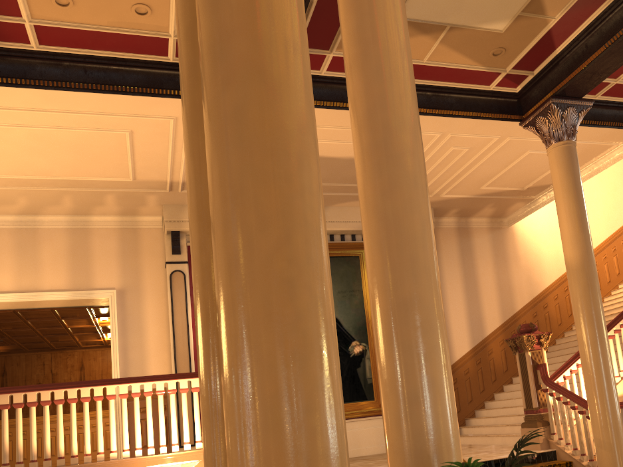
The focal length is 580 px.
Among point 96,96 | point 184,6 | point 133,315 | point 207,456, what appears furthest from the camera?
point 133,315

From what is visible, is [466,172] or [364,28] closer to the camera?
[364,28]

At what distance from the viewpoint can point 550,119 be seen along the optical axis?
24.5 feet

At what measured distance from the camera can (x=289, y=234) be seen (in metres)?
1.66

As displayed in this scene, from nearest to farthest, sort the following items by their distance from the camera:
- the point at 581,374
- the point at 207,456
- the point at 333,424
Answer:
the point at 333,424
the point at 207,456
the point at 581,374

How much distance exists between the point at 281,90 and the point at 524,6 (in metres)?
5.33

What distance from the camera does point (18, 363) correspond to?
47.5ft

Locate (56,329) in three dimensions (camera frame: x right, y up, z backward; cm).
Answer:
(-534, -205, -1238)

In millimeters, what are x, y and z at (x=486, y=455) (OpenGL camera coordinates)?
(2463, -3046, -7508)

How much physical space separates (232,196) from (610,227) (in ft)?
46.9

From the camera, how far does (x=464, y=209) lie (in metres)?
12.3

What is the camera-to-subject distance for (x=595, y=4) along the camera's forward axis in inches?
250

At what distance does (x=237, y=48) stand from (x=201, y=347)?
118 centimetres

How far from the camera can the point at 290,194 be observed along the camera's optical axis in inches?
67.0

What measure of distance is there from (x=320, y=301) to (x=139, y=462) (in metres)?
5.37

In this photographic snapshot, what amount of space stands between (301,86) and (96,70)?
529cm

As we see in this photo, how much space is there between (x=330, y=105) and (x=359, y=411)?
5.87m

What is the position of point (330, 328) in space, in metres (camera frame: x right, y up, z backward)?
(0.06, -0.27, -1.65)

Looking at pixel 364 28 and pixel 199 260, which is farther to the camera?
pixel 364 28

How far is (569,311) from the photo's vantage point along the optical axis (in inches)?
502

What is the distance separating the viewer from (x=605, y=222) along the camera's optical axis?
13871 mm

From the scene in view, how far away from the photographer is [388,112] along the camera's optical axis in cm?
291
